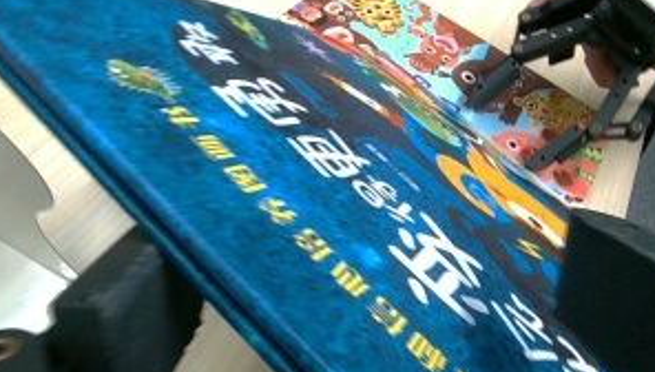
- How far back from the lens is the colourful book seen at [390, 18]?
- ~15.3 inches
- How far back from the lens is pixel [636, 60]?
- ~11.5 inches
- How far back from the lens is pixel [653, 286]?
- ~2.9 inches
- How far back from the lens is pixel [346, 368]?
- ~2.7 inches
- How far back from the lens is pixel [209, 288]?
- ~2.8 inches
- How far back from the lens is pixel [14, 184]?
- ~6.6 inches
- Which object, pixel [60, 147] or pixel [602, 164], has more distance to the camera?
- pixel [602, 164]
